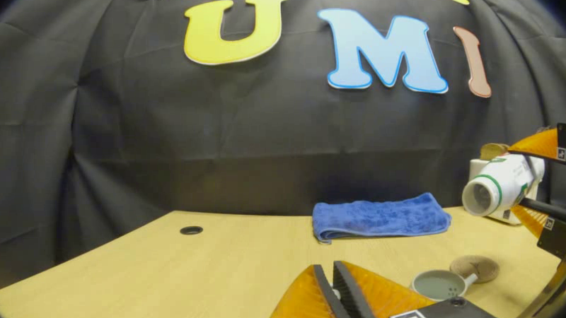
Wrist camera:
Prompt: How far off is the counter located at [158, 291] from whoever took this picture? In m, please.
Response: roughly 0.234 m

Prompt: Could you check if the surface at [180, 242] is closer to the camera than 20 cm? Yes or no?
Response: no

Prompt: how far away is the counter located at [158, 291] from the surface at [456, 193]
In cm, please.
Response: roughly 82.4 cm

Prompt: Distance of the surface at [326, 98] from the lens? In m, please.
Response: roughly 0.588 m

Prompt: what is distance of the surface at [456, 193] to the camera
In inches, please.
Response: roughly 22.2 in

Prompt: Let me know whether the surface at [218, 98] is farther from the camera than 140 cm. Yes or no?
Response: no

